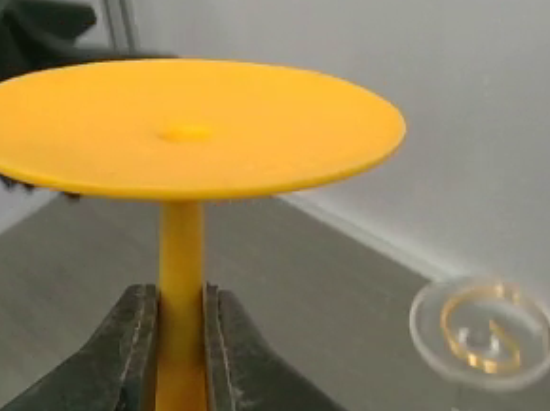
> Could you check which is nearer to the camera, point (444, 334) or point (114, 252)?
Point (444, 334)
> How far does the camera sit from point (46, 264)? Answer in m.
Approx. 0.828 m
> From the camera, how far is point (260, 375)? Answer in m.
Approx. 0.097 m
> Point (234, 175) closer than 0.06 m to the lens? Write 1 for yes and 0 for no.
0
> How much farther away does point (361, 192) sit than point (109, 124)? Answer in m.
Approx. 0.696 m
